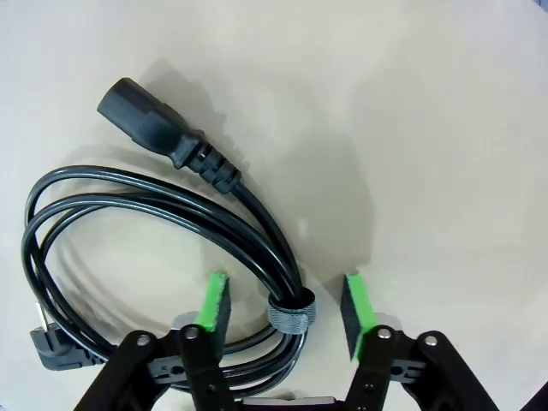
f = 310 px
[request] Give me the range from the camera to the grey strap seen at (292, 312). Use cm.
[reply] It's 13.5 cm away.
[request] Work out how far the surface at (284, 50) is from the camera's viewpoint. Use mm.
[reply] 115 mm or so.
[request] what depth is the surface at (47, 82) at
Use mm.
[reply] The surface at (47, 82) sits about 119 mm away.
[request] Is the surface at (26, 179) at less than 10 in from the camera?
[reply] Yes.
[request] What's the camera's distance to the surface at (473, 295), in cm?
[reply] Its depth is about 15.4 cm.
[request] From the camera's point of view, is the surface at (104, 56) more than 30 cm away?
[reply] No.
